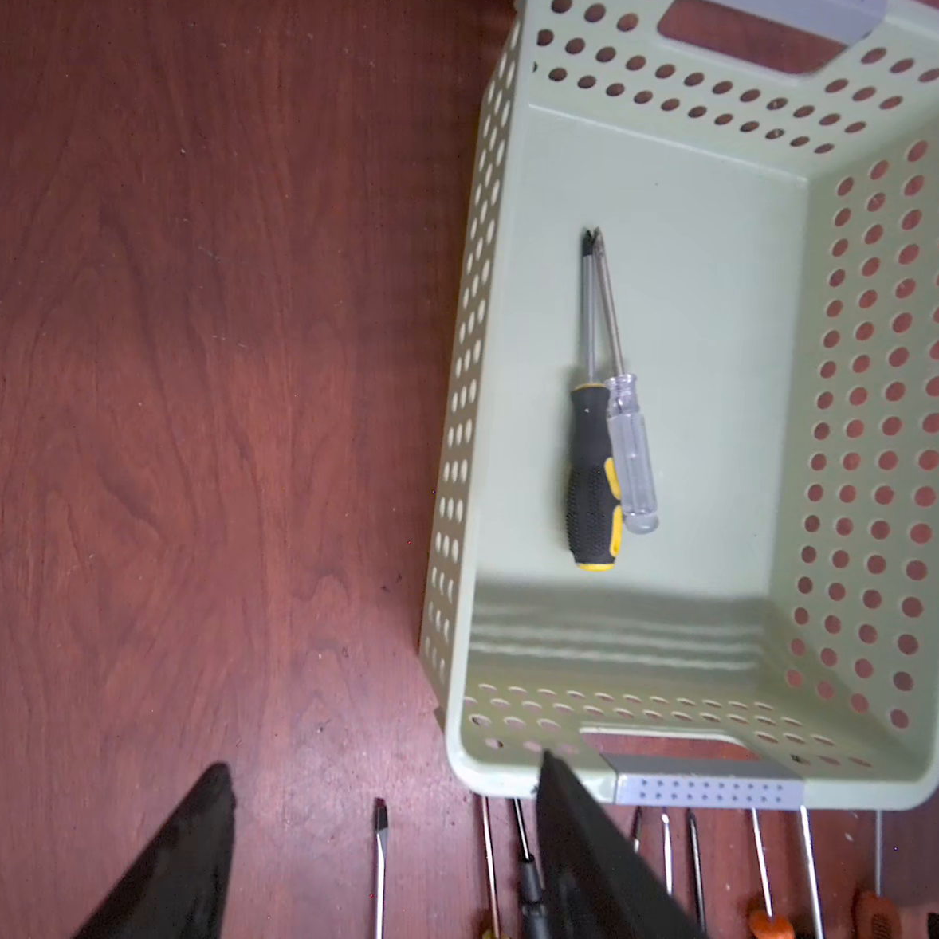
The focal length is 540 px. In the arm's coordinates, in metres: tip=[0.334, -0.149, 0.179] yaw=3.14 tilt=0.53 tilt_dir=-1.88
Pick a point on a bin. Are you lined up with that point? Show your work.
Bin: at (713, 314)
Spot straight below the gripper: (334, 590)
Gap right in the image ≈ 0.205 m
Gap up in the image ≈ 0.132 m
Image right, in the arm's axes = (cos(yaw), sin(yaw)) = (cos(3.14), sin(3.14)) = (-1.000, 0.002)
Image up, in the arm's axes = (-sin(yaw), cos(yaw)) = (-0.002, -1.000)
Move = gap right × image right + gap up × image up = 0.205 × (-1.000, 0.002) + 0.132 × (-0.002, -1.000) = (-0.205, -0.132) m
Target = tip + move = (0.334, -0.149) + (-0.205, -0.132) = (0.129, -0.281) m
Length of the move = √((-0.205)² + (-0.132)²) = 0.244 m
Lined up (within 0.02 m)? 0.244 ≥ 0.02, so no
